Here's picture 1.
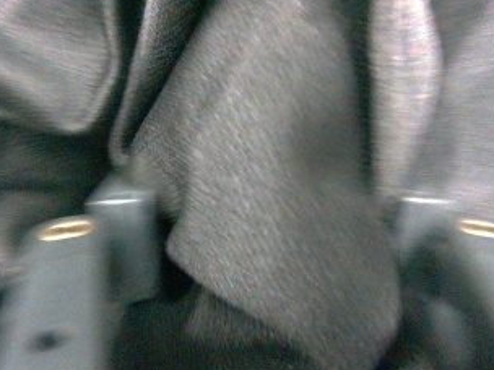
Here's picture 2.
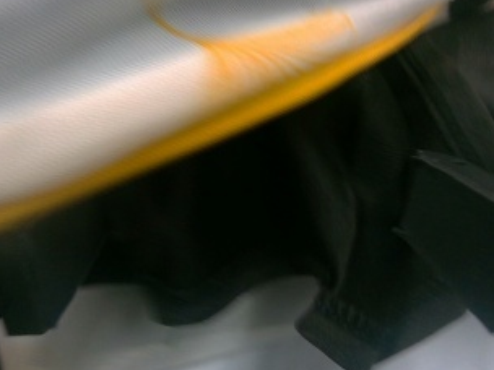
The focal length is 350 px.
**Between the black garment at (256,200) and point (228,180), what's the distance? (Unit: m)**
roughly 0.016 m

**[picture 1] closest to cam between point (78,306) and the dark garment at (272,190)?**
point (78,306)

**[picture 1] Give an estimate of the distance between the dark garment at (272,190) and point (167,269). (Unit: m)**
roughly 0.036 m

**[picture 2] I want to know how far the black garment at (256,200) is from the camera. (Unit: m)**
roughly 0.165 m

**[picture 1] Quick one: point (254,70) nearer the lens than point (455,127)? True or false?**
true

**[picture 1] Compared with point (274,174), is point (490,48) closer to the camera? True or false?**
false

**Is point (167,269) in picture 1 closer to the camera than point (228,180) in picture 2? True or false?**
true

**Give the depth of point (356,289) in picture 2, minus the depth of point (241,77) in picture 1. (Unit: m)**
0.027 m

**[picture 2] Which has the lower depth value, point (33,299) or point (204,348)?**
point (33,299)

